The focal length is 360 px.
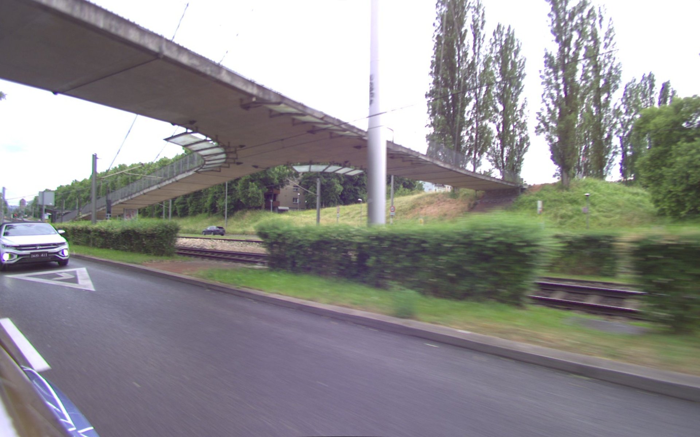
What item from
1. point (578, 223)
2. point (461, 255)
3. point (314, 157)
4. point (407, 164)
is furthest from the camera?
point (578, 223)

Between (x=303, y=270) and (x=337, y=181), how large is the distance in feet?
206

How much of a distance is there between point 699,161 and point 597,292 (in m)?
25.0

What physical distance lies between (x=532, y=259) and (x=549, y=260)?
36cm

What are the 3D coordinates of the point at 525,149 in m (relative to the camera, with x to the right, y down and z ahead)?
(28.26, -10.30, 56.94)

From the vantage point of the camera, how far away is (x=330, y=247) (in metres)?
8.62

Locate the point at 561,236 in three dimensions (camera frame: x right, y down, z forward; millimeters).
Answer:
(3370, 291, 5649)

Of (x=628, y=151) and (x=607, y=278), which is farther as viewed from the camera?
(x=628, y=151)

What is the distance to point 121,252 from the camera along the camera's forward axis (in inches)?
628

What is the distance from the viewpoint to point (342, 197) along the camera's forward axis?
249 feet

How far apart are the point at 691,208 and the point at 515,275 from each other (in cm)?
3028

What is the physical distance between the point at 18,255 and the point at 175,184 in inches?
657

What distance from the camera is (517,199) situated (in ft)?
130

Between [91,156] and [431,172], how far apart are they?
22710mm

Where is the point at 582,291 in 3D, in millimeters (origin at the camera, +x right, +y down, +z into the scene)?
(5345, 1621, 8174)

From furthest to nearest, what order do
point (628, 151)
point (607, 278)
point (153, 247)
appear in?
1. point (628, 151)
2. point (153, 247)
3. point (607, 278)

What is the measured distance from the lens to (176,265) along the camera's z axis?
37.5ft

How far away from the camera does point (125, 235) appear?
18.0 metres

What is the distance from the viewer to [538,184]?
140 ft

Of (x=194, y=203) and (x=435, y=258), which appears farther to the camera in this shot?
(x=194, y=203)

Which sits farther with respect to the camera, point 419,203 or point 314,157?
point 419,203

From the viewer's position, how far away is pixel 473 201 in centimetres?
4335

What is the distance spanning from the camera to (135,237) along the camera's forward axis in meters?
16.4
